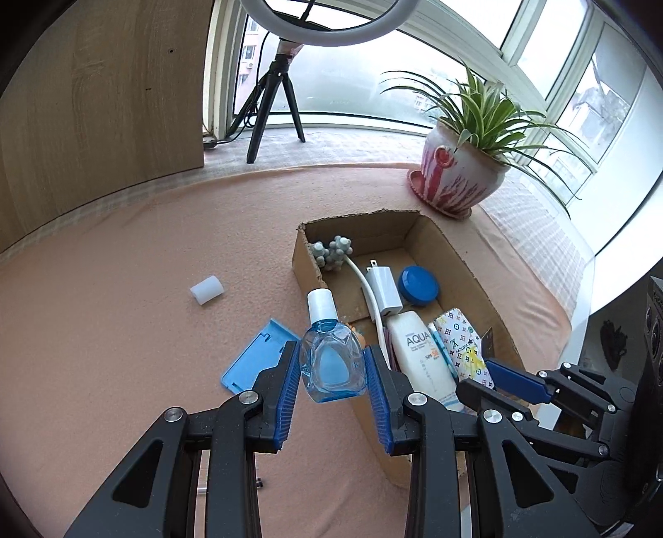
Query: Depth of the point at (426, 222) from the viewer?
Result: About 29.8 centimeters from the camera.
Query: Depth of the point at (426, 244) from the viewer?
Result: About 30.7 centimeters from the camera.
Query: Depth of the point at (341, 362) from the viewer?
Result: About 10.5 centimeters from the camera.
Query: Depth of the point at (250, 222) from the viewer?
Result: About 30.4 centimeters from the camera.
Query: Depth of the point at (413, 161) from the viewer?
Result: About 54.5 centimeters from the camera.
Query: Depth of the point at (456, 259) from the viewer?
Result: About 27.3 centimeters from the camera.
